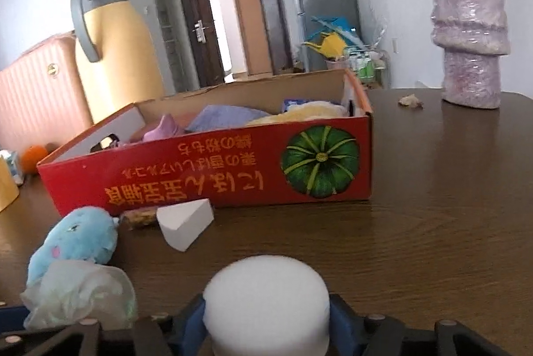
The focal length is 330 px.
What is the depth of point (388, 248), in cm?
20.6
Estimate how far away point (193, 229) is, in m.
0.246
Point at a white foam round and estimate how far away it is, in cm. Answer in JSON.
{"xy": [266, 317], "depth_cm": 12.5}
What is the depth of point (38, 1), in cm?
202.1
